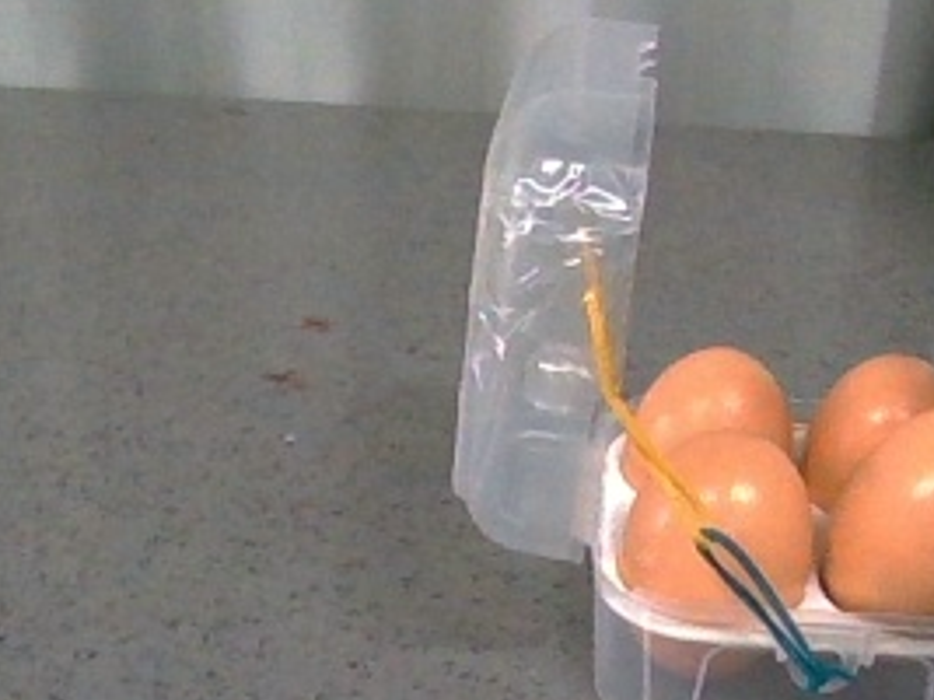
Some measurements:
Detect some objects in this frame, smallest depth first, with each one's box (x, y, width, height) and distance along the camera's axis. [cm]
- brown egg: [619, 430, 193, 193]; 29.1 cm
- brown egg: [623, 346, 171, 140]; 32.7 cm

